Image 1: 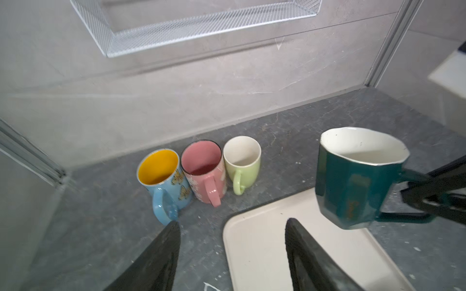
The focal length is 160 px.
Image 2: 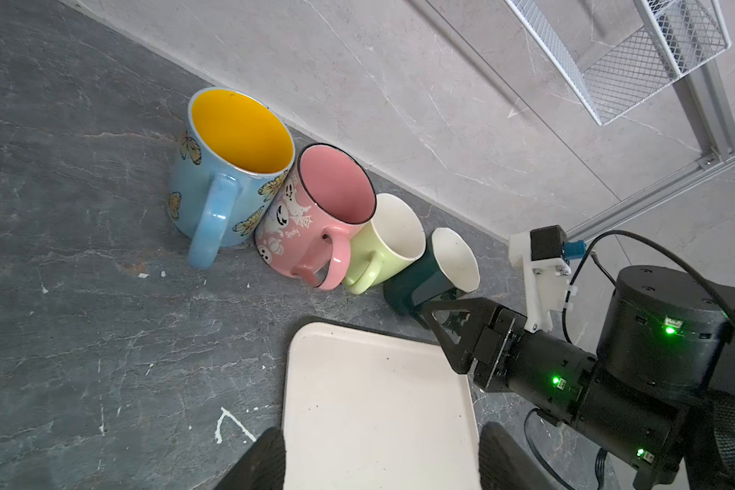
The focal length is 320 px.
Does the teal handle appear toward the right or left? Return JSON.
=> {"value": "left"}
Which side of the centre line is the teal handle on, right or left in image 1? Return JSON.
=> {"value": "right"}
